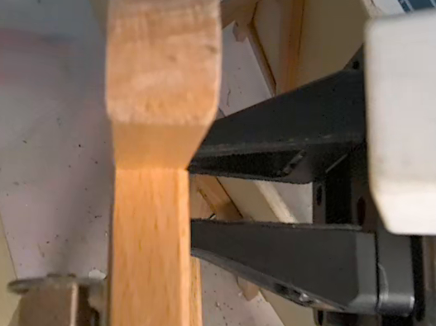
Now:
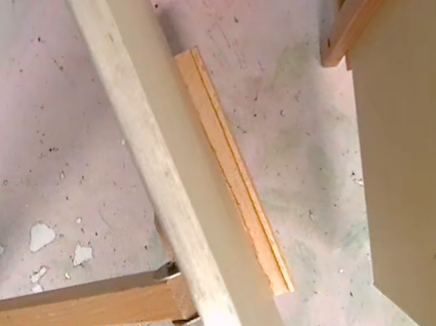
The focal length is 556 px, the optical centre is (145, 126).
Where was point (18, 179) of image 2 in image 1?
[75, 238]
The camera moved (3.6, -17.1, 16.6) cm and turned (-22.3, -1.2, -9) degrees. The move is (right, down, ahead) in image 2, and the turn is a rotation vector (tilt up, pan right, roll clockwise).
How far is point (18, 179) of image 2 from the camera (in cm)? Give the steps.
In image 1: (75, 238)
Lens distortion: small, but non-square pixels can throw off triangulation
Depth by eye ≈ 42.6 cm
